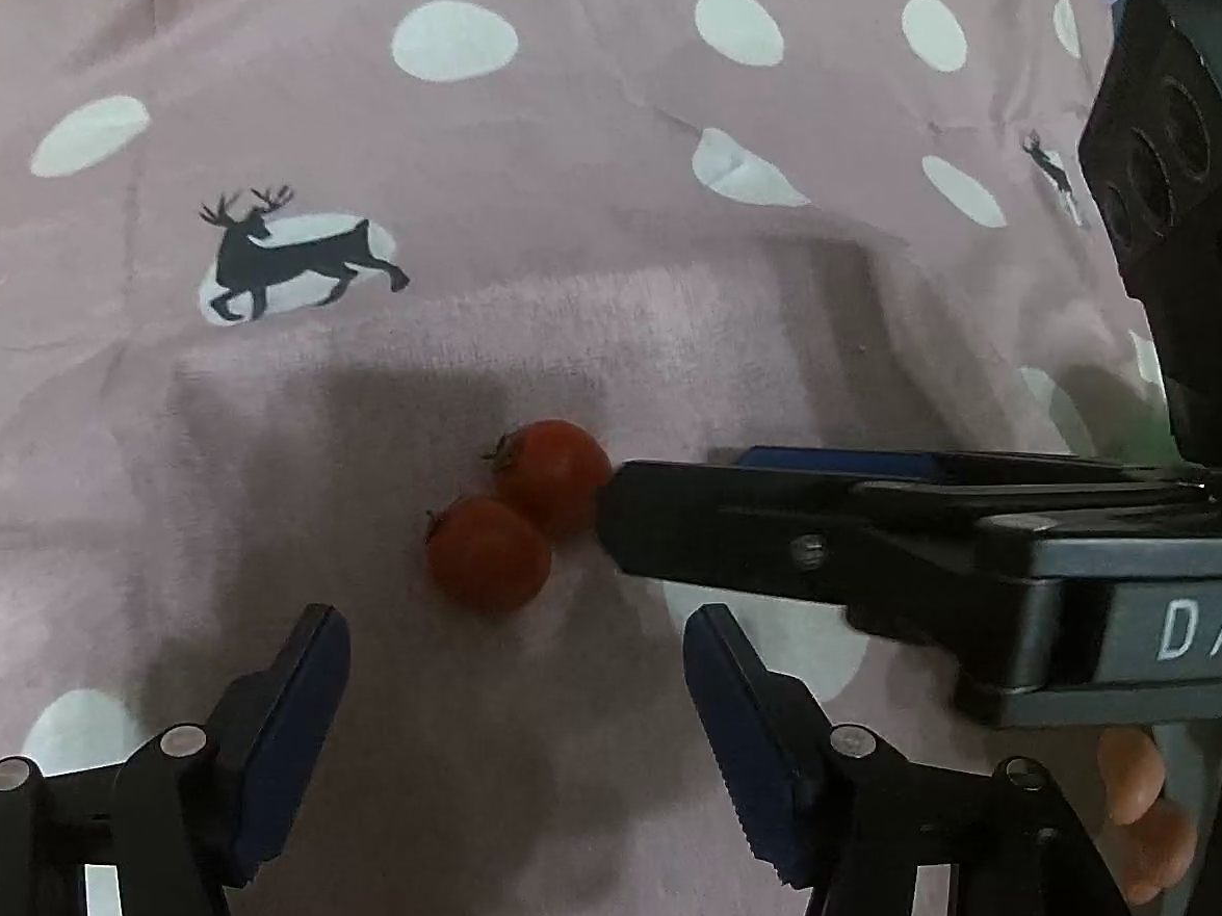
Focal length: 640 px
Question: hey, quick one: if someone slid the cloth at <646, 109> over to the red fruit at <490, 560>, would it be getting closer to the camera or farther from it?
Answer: closer

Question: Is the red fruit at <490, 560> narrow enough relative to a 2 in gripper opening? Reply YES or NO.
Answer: YES

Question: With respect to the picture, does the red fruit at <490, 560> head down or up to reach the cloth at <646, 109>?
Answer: up

